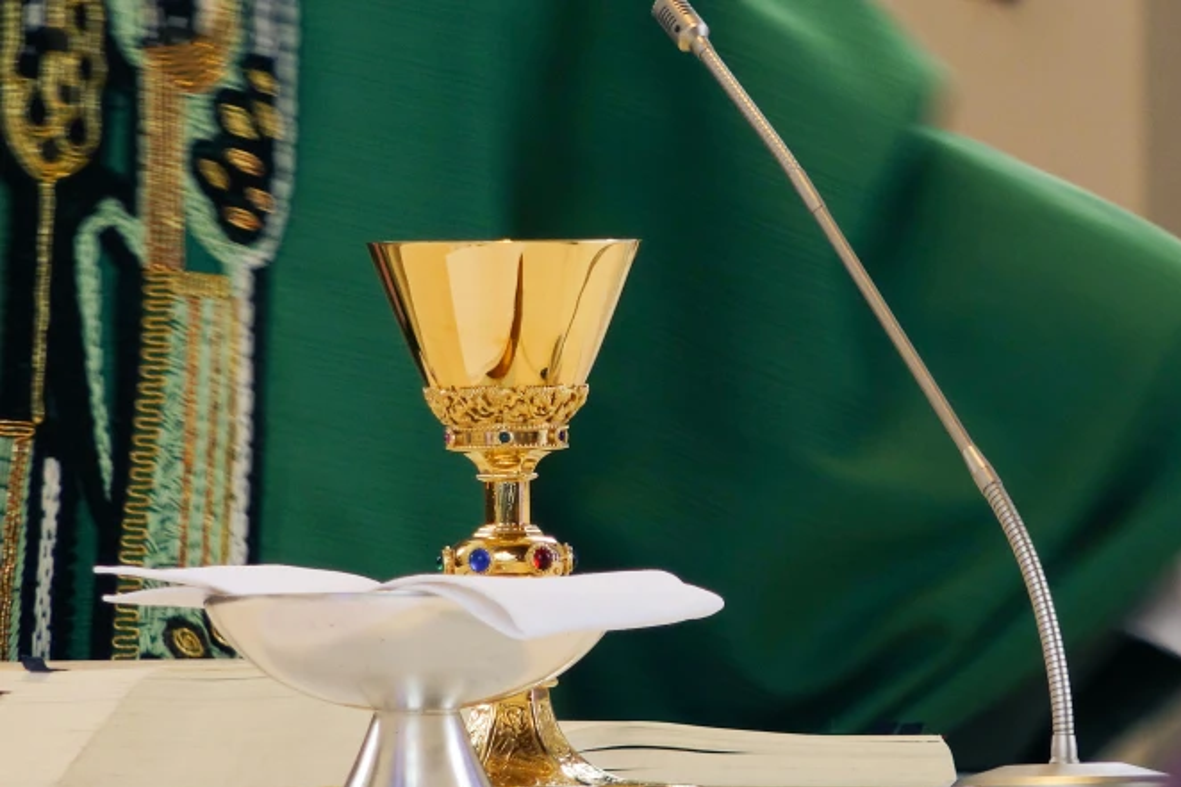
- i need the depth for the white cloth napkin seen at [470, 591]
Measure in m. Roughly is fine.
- It's about 1.15 m away.
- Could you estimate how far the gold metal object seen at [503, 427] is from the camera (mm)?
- The depth is 1362 mm.
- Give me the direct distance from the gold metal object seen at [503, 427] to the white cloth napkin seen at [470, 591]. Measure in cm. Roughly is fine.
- Just about 22 cm.
